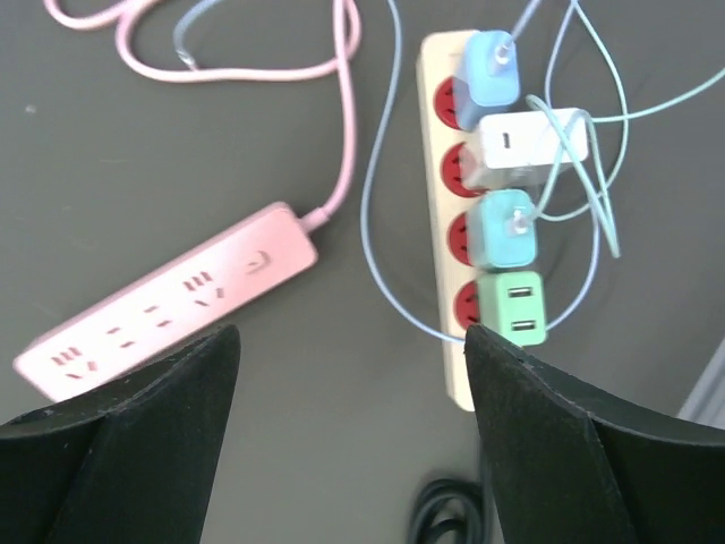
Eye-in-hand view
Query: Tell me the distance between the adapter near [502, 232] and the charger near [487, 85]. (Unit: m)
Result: 0.082 m.
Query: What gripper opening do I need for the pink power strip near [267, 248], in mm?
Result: 48 mm.
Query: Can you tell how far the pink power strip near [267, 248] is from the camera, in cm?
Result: 28.5 cm.
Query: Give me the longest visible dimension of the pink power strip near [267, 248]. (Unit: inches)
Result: 8.0 in.
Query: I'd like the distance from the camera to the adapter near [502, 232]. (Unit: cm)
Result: 24.3 cm.
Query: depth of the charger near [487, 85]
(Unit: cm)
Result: 24.4 cm.
